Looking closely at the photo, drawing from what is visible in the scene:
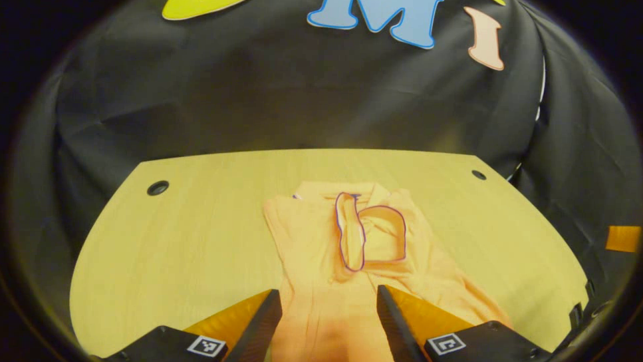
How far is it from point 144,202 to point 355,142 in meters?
0.600

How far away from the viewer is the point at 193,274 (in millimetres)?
238

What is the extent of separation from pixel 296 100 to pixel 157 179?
1.430 ft

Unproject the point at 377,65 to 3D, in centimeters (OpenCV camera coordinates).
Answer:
(14.5, -35.5, 48.0)

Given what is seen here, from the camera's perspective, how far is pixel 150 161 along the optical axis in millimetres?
516

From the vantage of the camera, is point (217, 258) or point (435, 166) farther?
point (435, 166)

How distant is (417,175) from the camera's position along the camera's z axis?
536 millimetres

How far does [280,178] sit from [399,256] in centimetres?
31.4

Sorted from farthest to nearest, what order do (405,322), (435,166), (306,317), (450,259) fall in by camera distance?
1. (435,166)
2. (450,259)
3. (306,317)
4. (405,322)

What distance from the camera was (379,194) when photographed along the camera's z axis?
1.345ft

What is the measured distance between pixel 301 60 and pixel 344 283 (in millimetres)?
537

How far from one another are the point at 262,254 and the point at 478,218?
1.527 ft

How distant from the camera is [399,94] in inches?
21.45

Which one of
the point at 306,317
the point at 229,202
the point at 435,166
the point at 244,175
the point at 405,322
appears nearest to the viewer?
the point at 405,322

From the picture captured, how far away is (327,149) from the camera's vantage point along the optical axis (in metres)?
0.625

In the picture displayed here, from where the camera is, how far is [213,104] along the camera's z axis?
473 mm

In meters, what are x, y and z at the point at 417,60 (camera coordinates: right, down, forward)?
(0.267, -0.402, 0.474)

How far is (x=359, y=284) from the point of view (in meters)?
0.243

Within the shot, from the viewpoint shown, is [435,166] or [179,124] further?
[435,166]

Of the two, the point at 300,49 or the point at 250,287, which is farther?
the point at 300,49

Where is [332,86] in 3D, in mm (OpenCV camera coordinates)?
(28, -281, 508)

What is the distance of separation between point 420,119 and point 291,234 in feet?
1.861

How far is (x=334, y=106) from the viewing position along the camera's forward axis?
0.545 m
